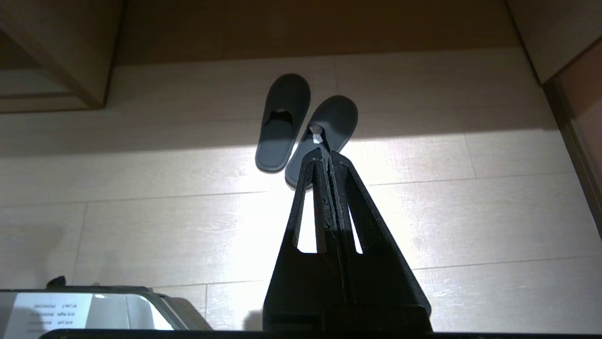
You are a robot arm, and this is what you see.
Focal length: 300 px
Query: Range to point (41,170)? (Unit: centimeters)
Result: 72.4 centimeters
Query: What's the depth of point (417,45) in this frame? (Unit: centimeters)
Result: 86.5 centimeters
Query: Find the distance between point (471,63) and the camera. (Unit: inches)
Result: 33.2 inches
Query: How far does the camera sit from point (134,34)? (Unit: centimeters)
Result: 87.0 centimeters
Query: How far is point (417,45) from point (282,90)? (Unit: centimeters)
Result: 42.1 centimeters
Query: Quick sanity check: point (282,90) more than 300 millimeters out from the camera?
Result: Yes
